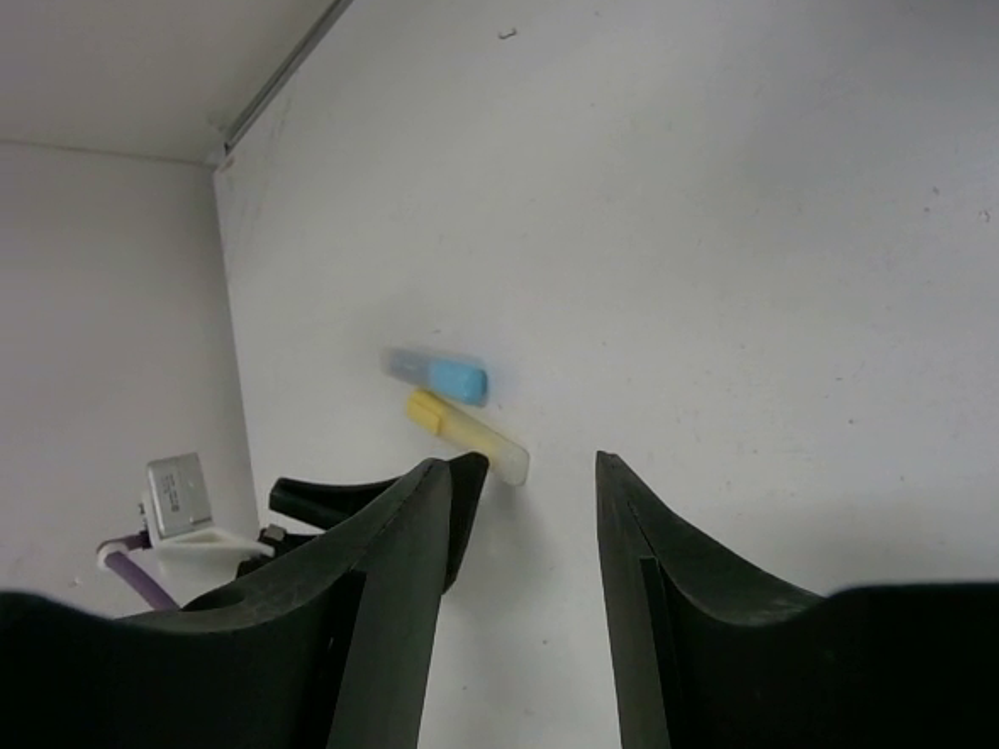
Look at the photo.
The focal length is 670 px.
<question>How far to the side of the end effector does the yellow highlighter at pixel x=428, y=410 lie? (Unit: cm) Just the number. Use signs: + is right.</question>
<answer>-7</answer>
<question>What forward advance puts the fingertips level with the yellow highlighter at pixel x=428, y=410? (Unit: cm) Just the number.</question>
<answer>20</answer>
